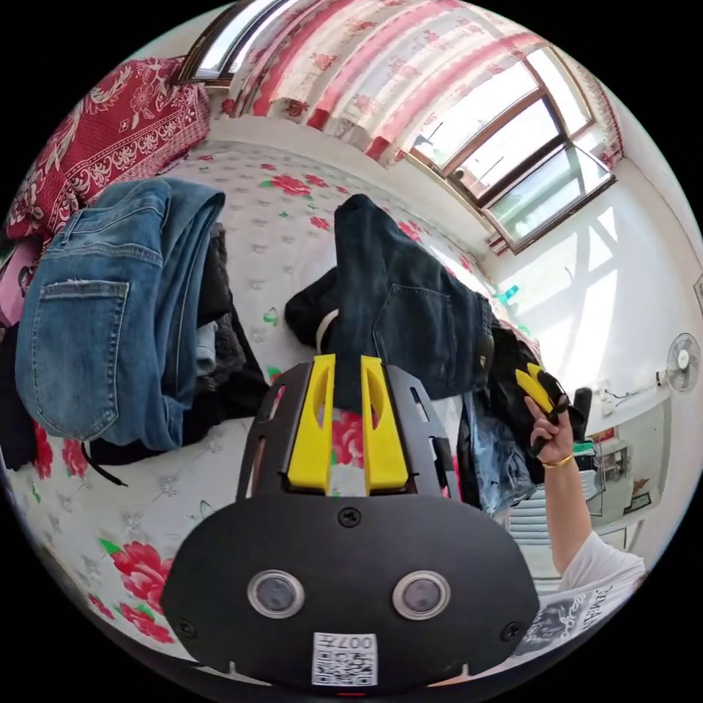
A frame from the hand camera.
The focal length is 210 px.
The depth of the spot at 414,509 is 4.8 centimeters.
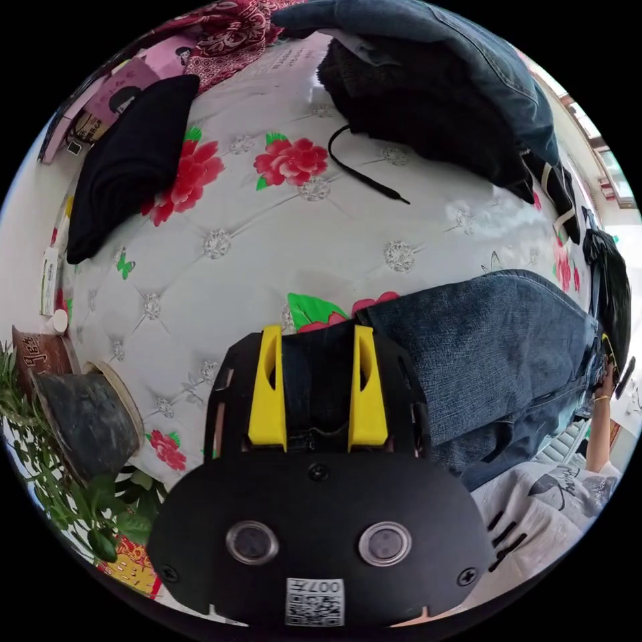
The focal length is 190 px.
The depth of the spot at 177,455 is 21.7 centimeters.
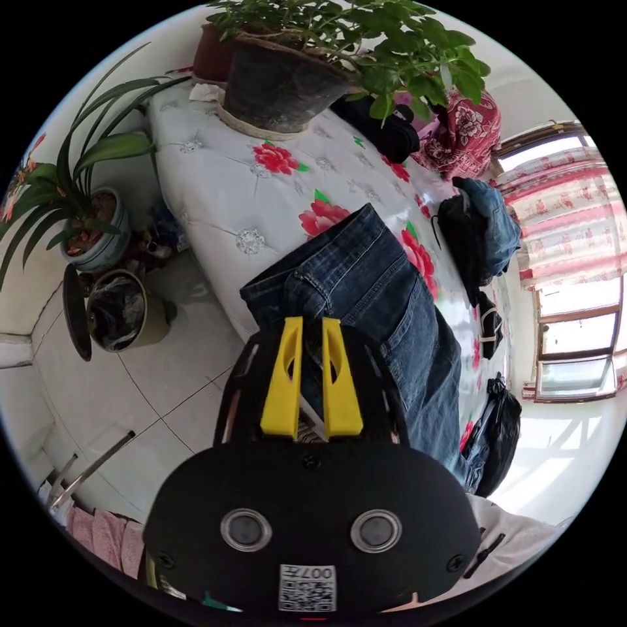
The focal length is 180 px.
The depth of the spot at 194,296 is 90.3 centimeters.
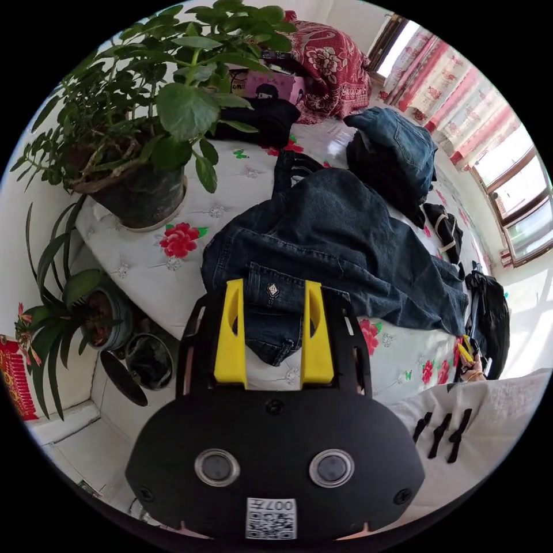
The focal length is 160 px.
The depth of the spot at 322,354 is 7.0 centimeters.
